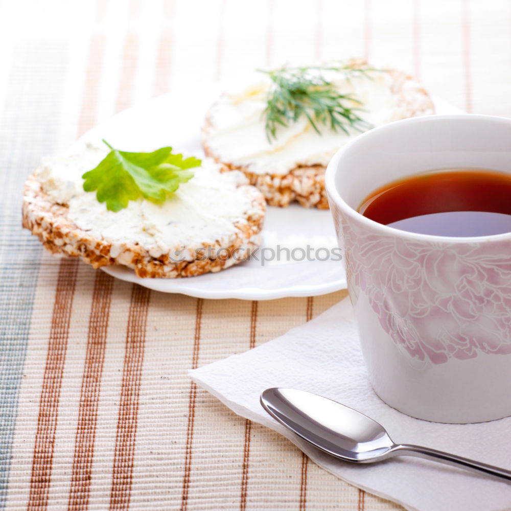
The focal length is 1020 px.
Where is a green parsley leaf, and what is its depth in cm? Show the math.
Location: (138, 176)
Opposite edges: (84, 185), (199, 165)
Span in the image = sqrt((199 - 84)^2 + (185 - 165)^2) = 117 px
Actual span: about 4.7 cm
Distance from the camera = focal length * actual span / span in the image = 1020 * 4.7 / 117 = 41.0 cm
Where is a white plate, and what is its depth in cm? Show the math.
Location: (278, 222)
Opposite edges: (118, 114), (327, 292)
Span in the image = sqrt((327 - 118)^2 + (292 - 114)^2) = 275 px
Actual span: about 11.1 cm
Distance from the camera = focal length * actual span / span in the image = 1020 * 11.1 / 275 = 41.2 cm
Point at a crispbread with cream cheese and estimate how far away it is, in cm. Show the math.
Location: (145, 225)
Opposite edges: (23, 209), (260, 229)
Span in the image = sqrt((260 - 23)^2 + (229 - 209)^2) = 238 px
Actual span: about 9.4 cm
Distance from the camera = focal length * actual span / span in the image = 1020 * 9.4 / 238 = 40.3 cm
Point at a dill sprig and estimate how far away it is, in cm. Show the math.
Location: (311, 99)
Opposite edges: (268, 95), (361, 103)
Span in the image = sqrt((361 - 268)^2 + (103 - 95)^2) = 93 px
Actual span: about 4.1 cm
Distance from the camera = focal length * actual span / span in the image = 1020 * 4.1 / 93 = 45.0 cm
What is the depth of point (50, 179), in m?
0.418
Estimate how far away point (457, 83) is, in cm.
50.9
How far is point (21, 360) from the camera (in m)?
0.371
